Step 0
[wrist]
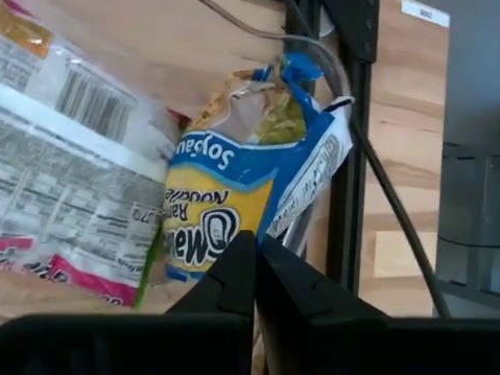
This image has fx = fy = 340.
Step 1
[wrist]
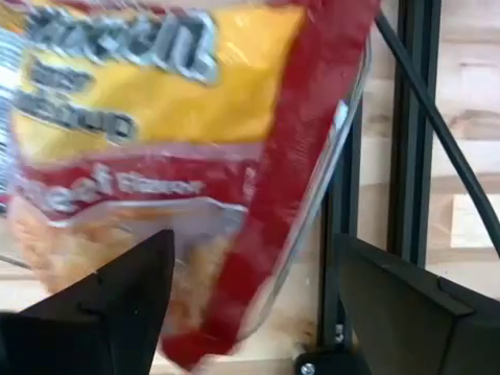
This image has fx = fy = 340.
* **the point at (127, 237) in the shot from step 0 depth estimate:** 153mm
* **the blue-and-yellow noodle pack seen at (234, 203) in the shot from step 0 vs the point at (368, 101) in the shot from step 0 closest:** the blue-and-yellow noodle pack seen at (234, 203) in the shot from step 0
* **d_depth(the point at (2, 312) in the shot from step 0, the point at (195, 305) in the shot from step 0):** 134mm
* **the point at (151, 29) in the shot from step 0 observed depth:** 235mm
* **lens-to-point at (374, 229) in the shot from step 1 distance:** 274mm
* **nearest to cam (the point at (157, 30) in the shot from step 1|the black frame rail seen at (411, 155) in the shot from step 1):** the point at (157, 30) in the shot from step 1
